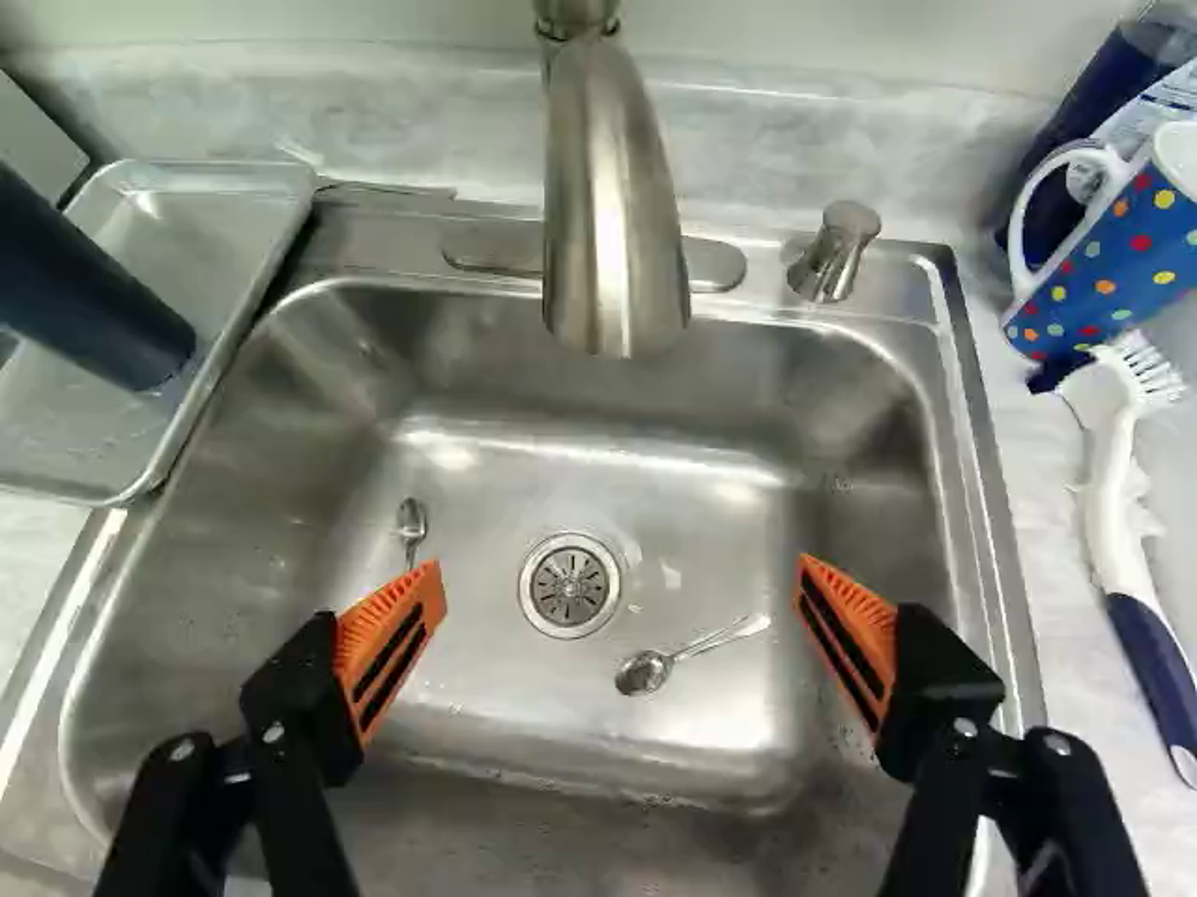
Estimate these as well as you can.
To grasp the round drain, the gripper must open about 4.2 inches.
Comparing the faucet @ (618, 284) and the round drain, the smaller distance from the camera belongs to the faucet.
The cup @ (1111, 294) and the pale-bristled brush @ (1128, 382) sit about 2.4 inches from each other.
